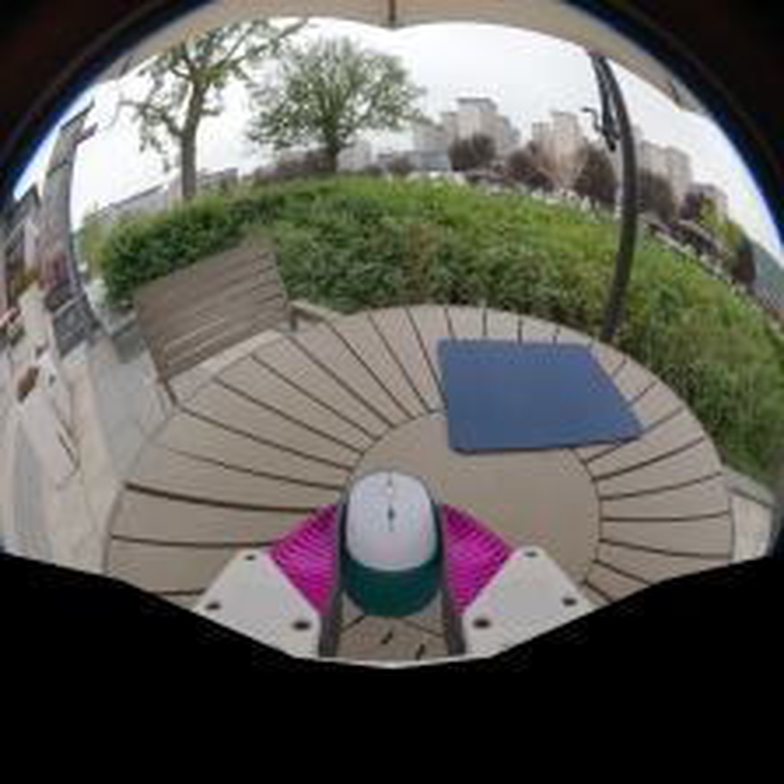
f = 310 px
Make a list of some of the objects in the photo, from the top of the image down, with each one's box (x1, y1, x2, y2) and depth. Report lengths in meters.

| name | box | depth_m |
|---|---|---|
| brown slatted chair | [133, 238, 298, 406] | 0.753 |
| dark blue mouse pad | [438, 340, 644, 452] | 0.340 |

